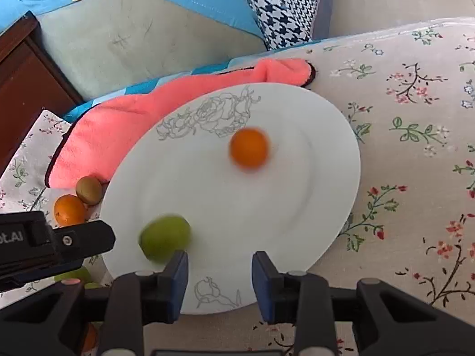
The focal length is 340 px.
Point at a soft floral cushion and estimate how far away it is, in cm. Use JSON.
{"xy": [448, 155], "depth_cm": 18.7}
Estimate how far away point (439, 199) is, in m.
0.173
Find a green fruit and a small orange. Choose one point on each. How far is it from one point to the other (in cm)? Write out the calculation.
Green fruit: pixel (164, 237), depth ≈ 21.9 cm
Small orange: pixel (250, 148), depth ≈ 24.1 cm
Gap across the image ≈ 8.4 cm
Depth gap = 24.1 - 21.9 = 2.2 cm
Total distance = sqrt(gap across the image^2 + depth gap^2) = sqrt(8.4^2 + 2.2^2) = 8.7 cm
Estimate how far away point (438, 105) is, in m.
0.214
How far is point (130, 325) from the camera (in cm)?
6.8
